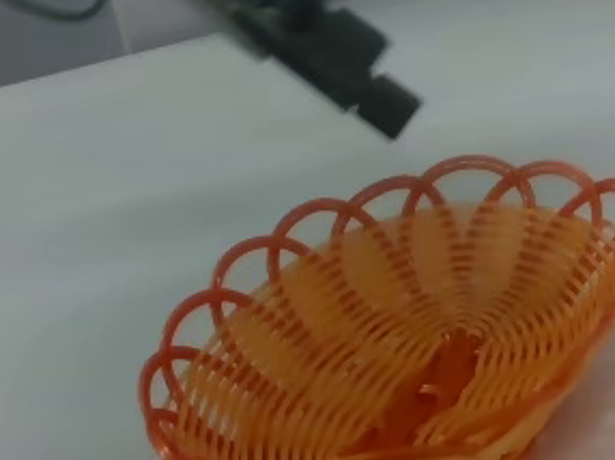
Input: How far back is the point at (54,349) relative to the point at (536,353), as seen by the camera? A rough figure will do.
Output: approximately 11 cm
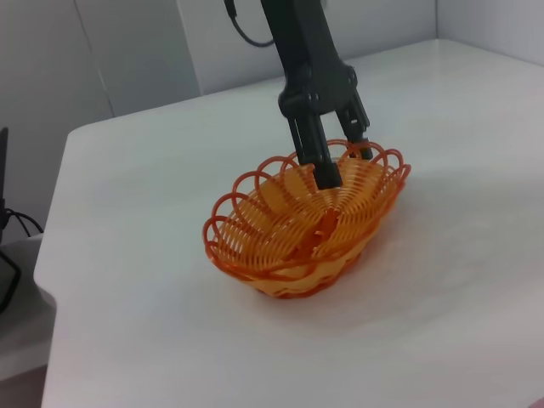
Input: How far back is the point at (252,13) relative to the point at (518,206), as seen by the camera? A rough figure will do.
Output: approximately 38 cm
